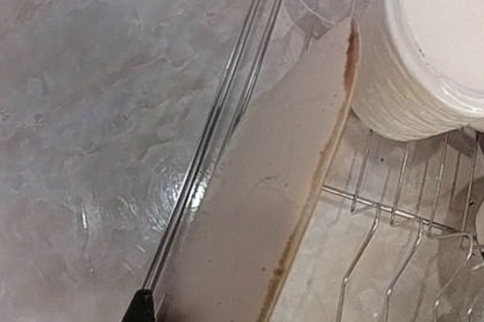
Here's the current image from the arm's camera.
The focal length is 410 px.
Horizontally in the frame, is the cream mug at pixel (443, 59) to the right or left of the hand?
right
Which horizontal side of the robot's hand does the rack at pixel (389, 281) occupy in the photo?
right
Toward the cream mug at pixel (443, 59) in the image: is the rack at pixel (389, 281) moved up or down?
up
